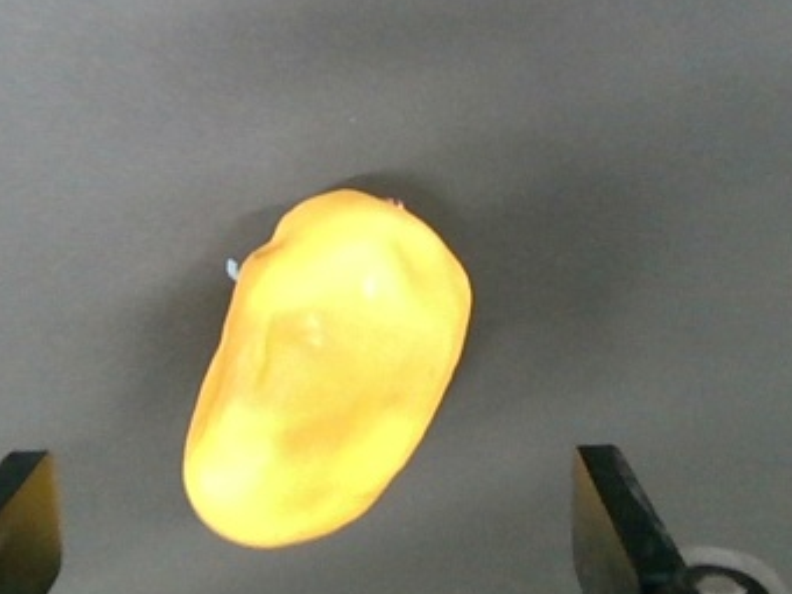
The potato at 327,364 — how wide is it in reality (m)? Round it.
0.06 metres.
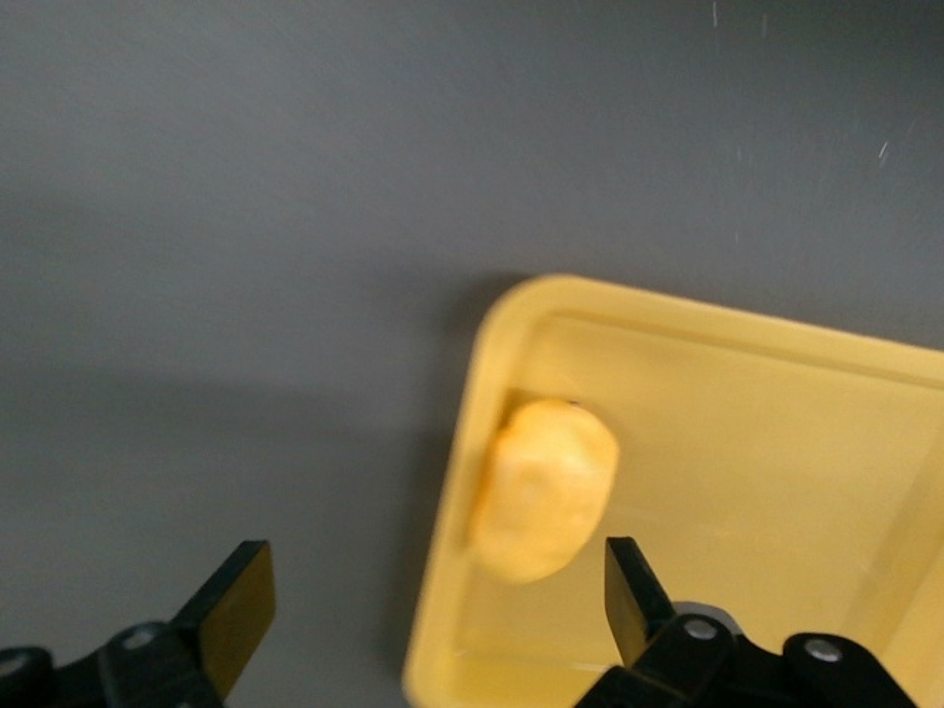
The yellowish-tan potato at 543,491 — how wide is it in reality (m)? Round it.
0.06 metres.
